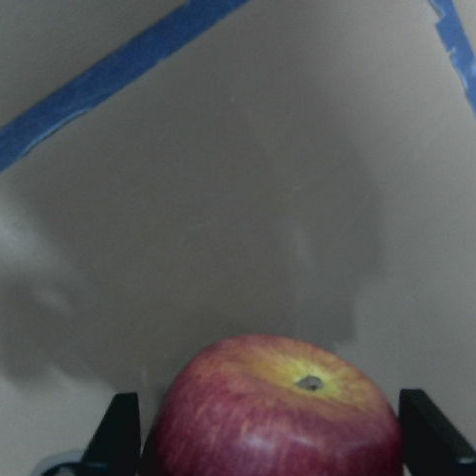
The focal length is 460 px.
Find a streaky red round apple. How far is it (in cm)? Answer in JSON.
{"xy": [262, 406], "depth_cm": 11.9}
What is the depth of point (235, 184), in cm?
15.8
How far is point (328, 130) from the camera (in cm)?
16.3
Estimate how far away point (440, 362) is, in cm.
20.0
